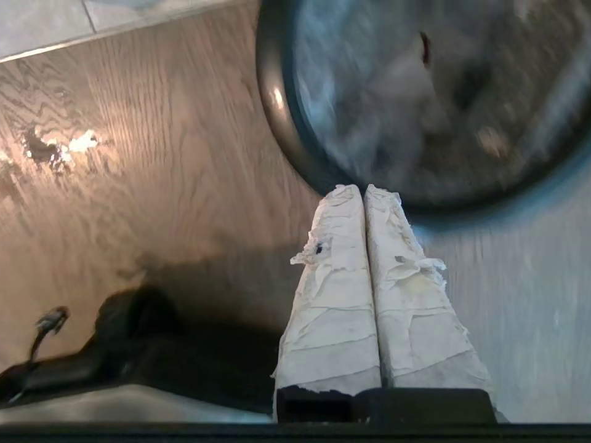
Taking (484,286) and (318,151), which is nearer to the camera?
(318,151)

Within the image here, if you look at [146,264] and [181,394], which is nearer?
[181,394]

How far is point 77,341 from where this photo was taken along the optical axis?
0.771 m

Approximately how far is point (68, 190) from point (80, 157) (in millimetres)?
60

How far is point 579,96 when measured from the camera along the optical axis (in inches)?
8.72

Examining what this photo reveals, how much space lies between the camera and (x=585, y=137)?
21.9 cm

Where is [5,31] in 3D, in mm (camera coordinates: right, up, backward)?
(-380, 251, -551)

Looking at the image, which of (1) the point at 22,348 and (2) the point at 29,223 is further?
(1) the point at 22,348

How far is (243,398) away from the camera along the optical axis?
1.568 ft

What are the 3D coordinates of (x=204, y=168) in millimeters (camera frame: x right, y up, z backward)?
(-132, 79, -598)

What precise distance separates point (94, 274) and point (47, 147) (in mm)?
220

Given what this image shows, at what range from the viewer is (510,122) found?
0.811 feet

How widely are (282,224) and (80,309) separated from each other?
411 mm

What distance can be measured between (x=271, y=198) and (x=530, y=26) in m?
0.421

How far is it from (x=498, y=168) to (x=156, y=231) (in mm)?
537

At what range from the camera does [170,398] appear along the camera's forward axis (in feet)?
1.453

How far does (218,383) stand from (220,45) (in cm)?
42.6

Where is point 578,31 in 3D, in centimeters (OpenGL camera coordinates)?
(16.6, 11.2, -21.8)

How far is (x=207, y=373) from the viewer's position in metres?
0.479

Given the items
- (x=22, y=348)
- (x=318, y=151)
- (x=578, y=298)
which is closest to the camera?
(x=318, y=151)

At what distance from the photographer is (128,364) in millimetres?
478

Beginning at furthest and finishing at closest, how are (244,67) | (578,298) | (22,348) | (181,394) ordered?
(22,348)
(578,298)
(244,67)
(181,394)

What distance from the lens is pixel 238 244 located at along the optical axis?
0.645 m
